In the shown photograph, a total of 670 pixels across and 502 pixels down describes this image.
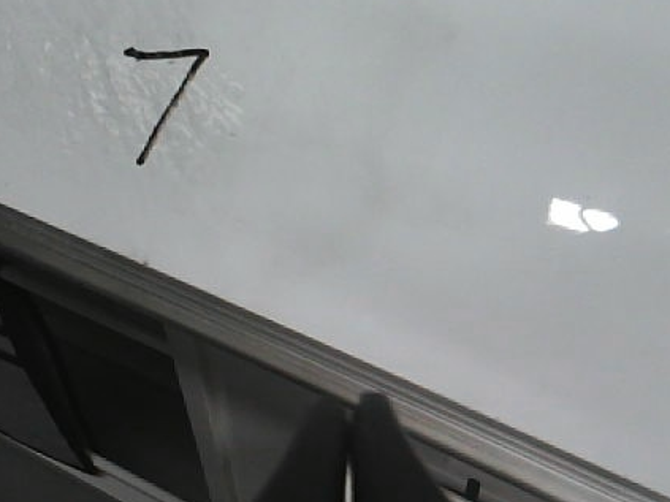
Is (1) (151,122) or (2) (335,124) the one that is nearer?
(2) (335,124)

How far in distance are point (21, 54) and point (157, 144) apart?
0.085 meters

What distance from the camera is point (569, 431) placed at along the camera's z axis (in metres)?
0.286

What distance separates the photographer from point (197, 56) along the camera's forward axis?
13.06 inches

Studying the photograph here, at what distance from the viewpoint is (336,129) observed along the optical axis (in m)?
0.310

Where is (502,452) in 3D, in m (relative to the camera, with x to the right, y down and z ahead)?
(0.064, 0.076, 0.294)

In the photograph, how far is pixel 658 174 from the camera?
0.866ft

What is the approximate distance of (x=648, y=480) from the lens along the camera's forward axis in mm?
278

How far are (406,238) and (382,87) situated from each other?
0.194 ft

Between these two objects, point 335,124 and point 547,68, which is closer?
point 547,68

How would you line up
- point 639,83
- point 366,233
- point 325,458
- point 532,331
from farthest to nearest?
point 366,233, point 532,331, point 639,83, point 325,458

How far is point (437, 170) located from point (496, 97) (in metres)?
0.034

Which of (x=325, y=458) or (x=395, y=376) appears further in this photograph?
(x=395, y=376)

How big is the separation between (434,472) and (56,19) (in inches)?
11.71

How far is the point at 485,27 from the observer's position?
0.923ft

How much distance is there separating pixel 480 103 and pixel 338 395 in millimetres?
128

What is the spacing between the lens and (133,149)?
0.349 meters

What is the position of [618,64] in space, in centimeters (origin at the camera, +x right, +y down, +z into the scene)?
(9.7, -6.4, 26.5)

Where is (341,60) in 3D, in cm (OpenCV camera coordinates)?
(0.3, -7.5, 30.6)

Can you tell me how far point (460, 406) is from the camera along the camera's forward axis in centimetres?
30.2

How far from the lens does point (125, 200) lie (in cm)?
35.2

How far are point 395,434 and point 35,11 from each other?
329 millimetres

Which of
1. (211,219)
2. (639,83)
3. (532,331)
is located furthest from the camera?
(211,219)
